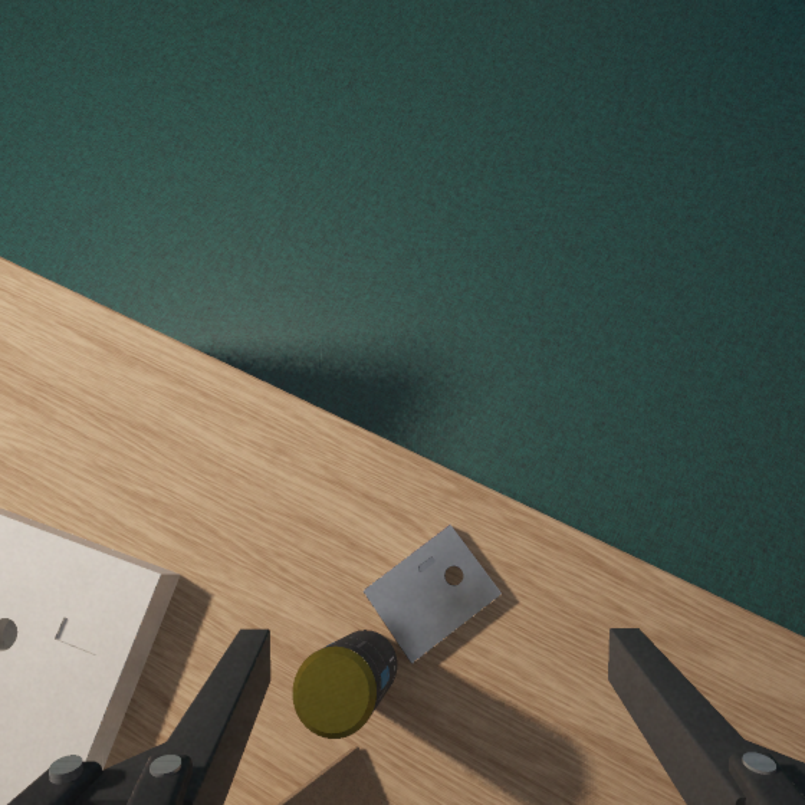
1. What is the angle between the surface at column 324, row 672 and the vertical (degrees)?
90 deg
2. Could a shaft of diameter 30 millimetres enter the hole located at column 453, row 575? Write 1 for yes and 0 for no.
0
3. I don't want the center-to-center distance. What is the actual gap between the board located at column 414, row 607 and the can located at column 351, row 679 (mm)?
6 millimetres
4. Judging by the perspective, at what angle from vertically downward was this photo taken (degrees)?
16 deg
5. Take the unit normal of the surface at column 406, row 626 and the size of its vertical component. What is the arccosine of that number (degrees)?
0 deg
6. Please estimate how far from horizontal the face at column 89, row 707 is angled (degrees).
0 deg
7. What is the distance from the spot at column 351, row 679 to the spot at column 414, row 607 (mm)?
129 millimetres
